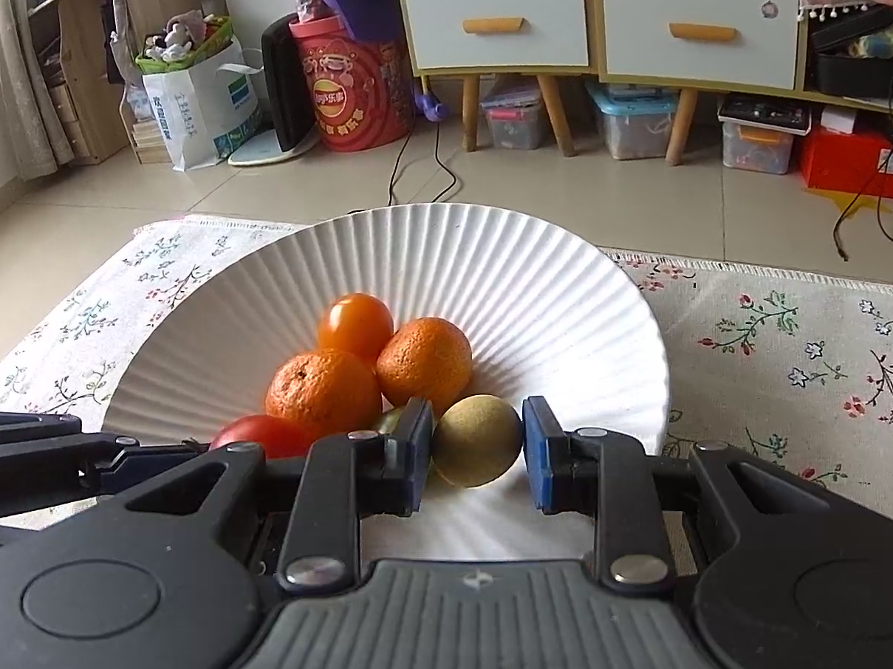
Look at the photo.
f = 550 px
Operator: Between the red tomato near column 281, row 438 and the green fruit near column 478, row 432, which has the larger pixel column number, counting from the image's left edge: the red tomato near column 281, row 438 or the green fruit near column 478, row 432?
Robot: the green fruit
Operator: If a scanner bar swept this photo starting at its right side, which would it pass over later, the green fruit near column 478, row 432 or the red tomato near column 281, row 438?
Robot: the red tomato
